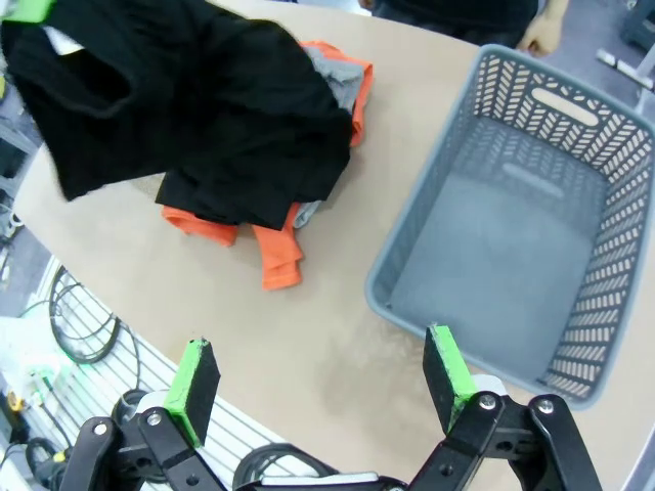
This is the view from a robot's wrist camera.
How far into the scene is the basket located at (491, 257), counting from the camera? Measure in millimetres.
Approximately 393 millimetres
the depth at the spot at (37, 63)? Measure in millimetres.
Approximately 147 millimetres
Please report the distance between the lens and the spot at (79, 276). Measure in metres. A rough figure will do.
Approximately 0.52 metres
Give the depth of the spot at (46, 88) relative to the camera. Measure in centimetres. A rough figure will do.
Approximately 15 centimetres
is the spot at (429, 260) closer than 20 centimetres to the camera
No
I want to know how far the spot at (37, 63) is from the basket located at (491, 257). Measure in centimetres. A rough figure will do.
Approximately 45 centimetres
